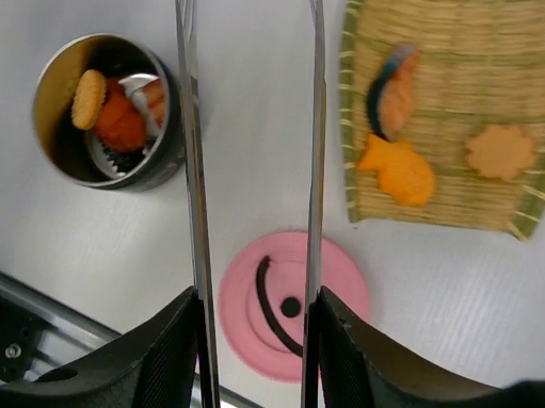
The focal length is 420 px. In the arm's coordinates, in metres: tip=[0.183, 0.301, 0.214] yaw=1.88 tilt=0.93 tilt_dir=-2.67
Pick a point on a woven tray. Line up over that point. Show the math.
Woven tray: pixel (505, 43)
Spot straight below the gripper: (308, 270)
Gap right in the image ≈ 0.146 m
Gap up in the image ≈ 0.171 m
Image right, in the arm's axes = (cos(yaw), sin(yaw)) = (cos(1.88), sin(1.88)) = (-0.304, 0.953)
Image up, in the arm's axes = (-sin(yaw), cos(yaw)) = (-0.953, -0.304)
Move = gap right × image right + gap up × image up = 0.146 × (-0.304, 0.953) + 0.171 × (-0.953, -0.304) = (-0.207, 0.087) m
Goal = tip + move = (0.183, 0.301) + (-0.207, 0.087) = (-0.024, 0.388) m
Distance to move = √((-0.207)² + 0.087²) = 0.225 m
Lined up before moving (within 0.02 m)? 0.225 ≥ 0.02, so no
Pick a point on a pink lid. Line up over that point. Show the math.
Pink lid: pixel (251, 338)
Spot straight below the gripper: (308, 270)
Gap right in the image ≈ -0.047 m
Gap up in the image ≈ -0.056 m
Image right, in the arm's axes = (cos(yaw), sin(yaw)) = (cos(1.88), sin(1.88)) = (-0.304, 0.953)
Image up, in the arm's axes = (-sin(yaw), cos(yaw)) = (-0.953, -0.304)
Move = gap right × image right + gap up × image up = -0.047 × (-0.304, 0.953) + (-0.056) × (-0.953, -0.304) = (0.068, -0.028) m
Goal = tip + move = (0.183, 0.301) + (0.068, -0.028) = (0.251, 0.273) m
Distance to move = √(0.068² + (-0.028)²) = 0.074 m
Lined up before moving (within 0.02 m)? 0.074 ≥ 0.02, so no
